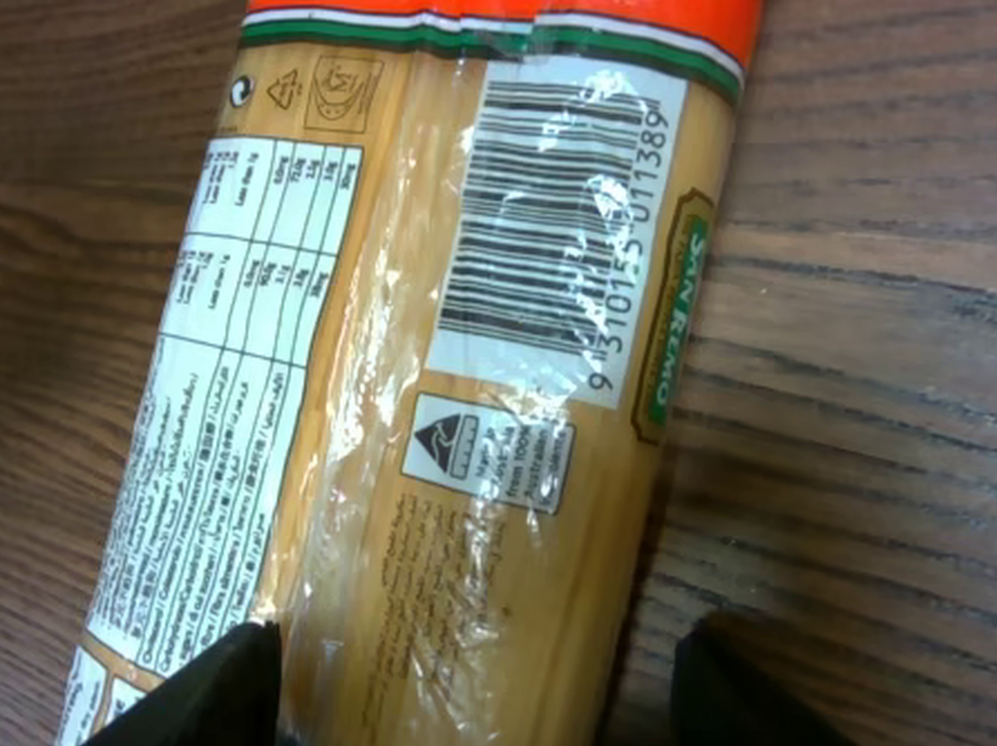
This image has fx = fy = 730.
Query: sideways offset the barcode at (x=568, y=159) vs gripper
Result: 1.1 centimetres to the right, more or less.
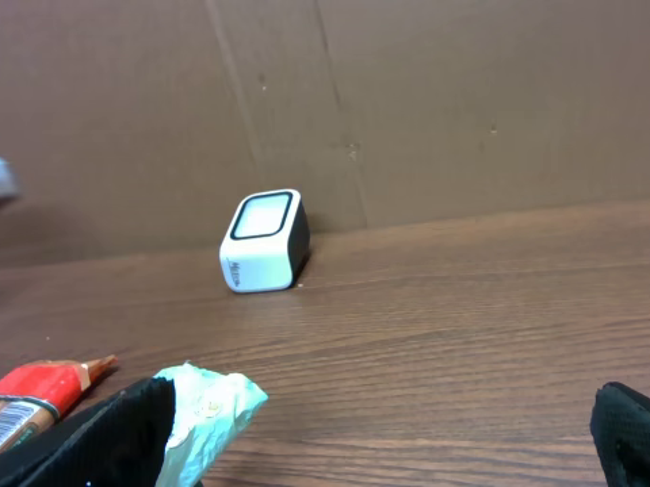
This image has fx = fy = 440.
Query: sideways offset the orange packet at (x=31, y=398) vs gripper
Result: 31.1 centimetres to the left, more or less.
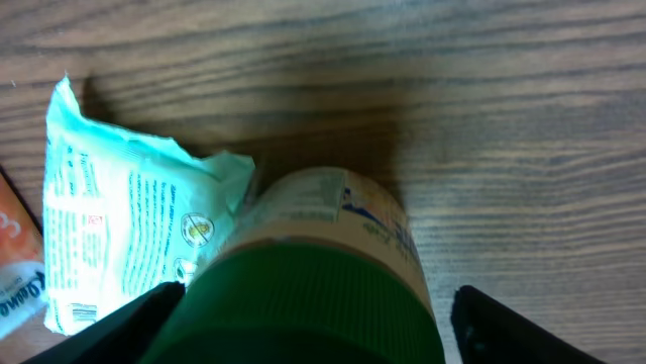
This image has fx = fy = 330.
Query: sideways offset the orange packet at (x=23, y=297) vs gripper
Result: 13.2 centimetres to the left, more or less.
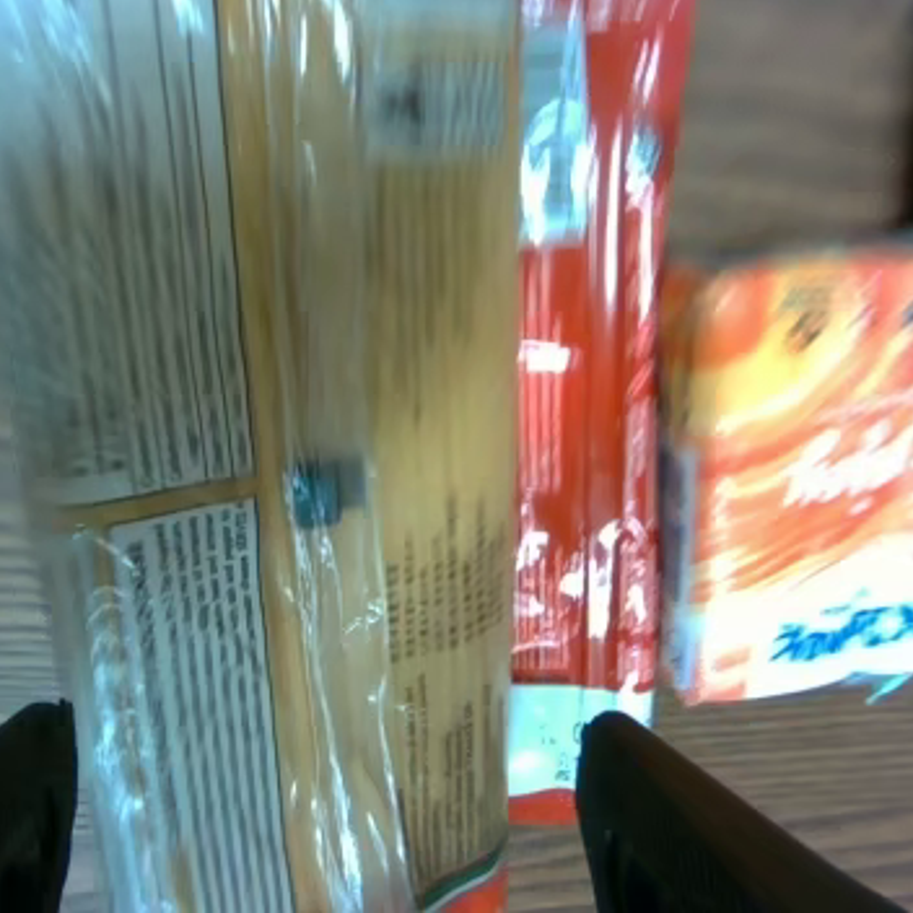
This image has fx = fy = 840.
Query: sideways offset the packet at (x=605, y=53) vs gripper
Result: 4.0 centimetres to the right, more or less.
